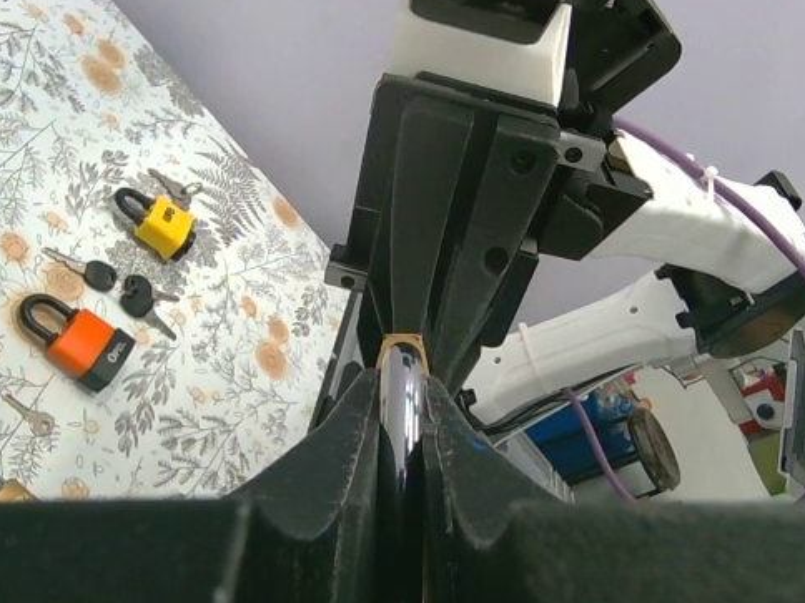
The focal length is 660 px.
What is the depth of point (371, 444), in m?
0.10
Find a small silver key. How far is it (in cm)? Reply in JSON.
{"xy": [178, 191], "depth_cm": 60.9}
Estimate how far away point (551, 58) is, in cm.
21.0
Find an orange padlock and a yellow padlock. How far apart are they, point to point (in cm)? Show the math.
Orange padlock: at (90, 349), depth ≈ 42.4 cm
Yellow padlock: at (163, 230), depth ≈ 52.7 cm
Gap across the image ≈ 9.1 cm
Depth gap = 52.7 - 42.4 = 10.3 cm
Total distance = √(gap across the image² + depth gap²) = √(9.1² + 10.3²) = 13.7 cm
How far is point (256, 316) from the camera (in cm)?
62.2
